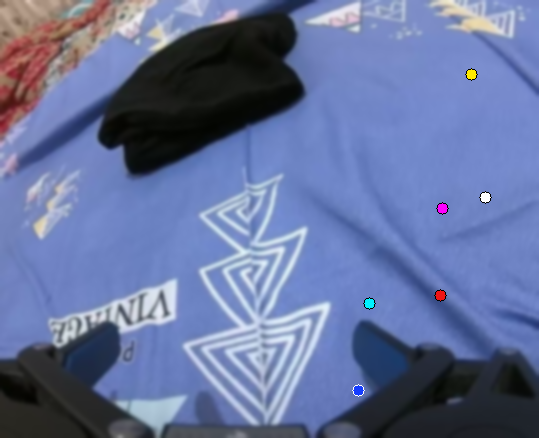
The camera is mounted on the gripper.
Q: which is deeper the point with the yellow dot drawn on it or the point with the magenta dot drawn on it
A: point with the yellow dot drawn on it
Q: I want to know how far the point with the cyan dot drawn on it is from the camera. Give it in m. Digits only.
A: 0.188
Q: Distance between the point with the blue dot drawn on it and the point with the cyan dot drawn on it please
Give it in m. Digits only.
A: 0.048
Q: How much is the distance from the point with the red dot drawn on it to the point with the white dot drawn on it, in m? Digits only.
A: 0.070
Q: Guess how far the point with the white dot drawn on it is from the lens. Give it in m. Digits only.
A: 0.188
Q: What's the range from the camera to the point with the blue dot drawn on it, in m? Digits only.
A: 0.163
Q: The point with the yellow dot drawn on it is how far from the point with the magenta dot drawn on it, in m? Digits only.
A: 0.144
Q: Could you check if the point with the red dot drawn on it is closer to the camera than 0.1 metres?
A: no
